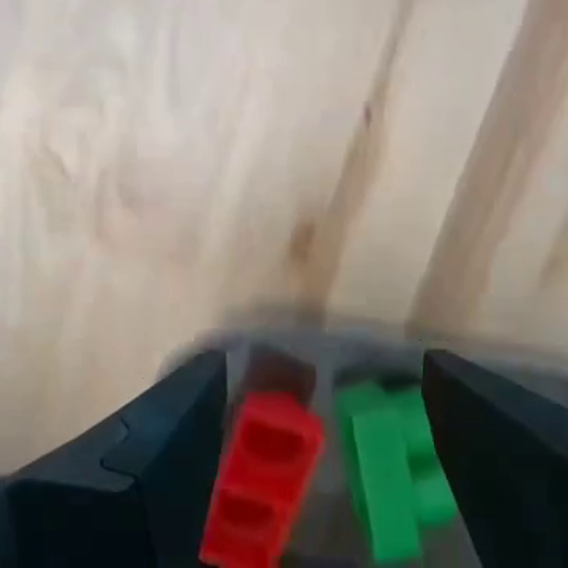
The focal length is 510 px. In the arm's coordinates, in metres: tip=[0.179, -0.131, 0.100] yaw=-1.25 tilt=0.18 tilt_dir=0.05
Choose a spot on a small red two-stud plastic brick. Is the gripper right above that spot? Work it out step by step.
Small red two-stud plastic brick: pixel (275, 447)
Spot straight below the gripper: (286, 289)
Error right in the picture ≈ -0.007 m
Error up in the picture ≈ -0.055 m
Picture right, in the arm's axes = (cos(yaw), sin(yaw)) = (cos(-1.25), sin(-1.25)) = (0.315, -0.949)
Picture up, in the arm's axes = (-sin(yaw), cos(yaw)) = (0.949, 0.315)
Move = error right × picture right + error up × picture up = -0.007 × (0.315, -0.949) + (-0.055) × (0.949, 0.315) = (-0.054, -0.011) m
Target = tip + move = (0.179, -0.131) + (-0.054, -0.011) = (0.125, -0.142) m
Length of the move = √((-0.054)² + (-0.011)²) = 0.055 m
Lined up (within 0.02 m)? 0.055 ≥ 0.02, so no
